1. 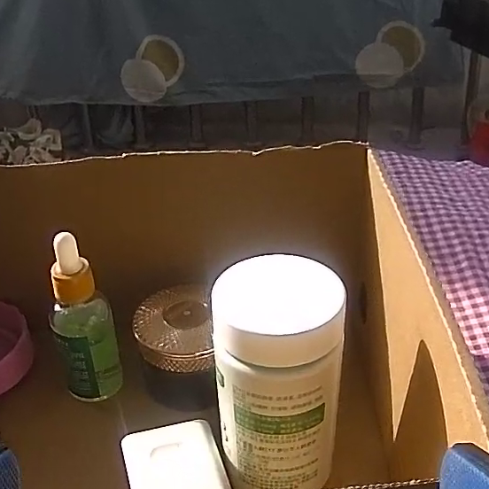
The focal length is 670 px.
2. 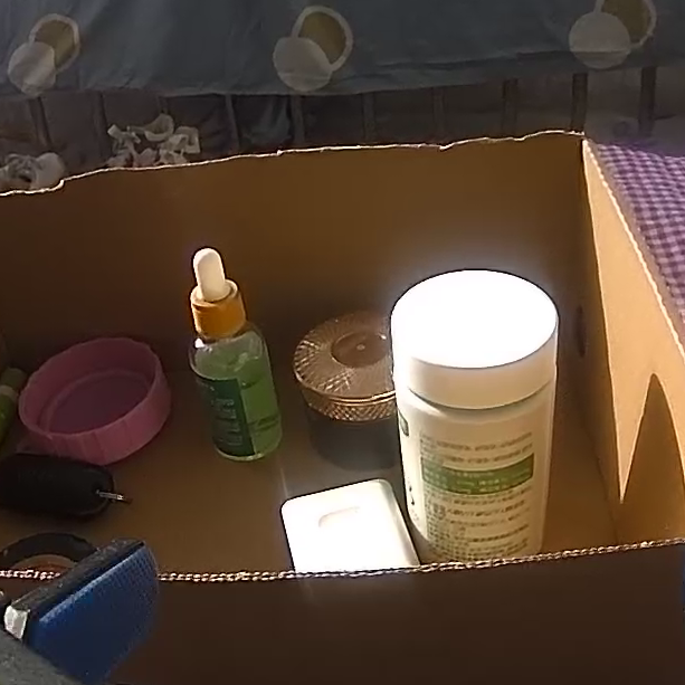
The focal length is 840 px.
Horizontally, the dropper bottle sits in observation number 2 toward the left.
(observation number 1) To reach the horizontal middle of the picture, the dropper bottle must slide right.
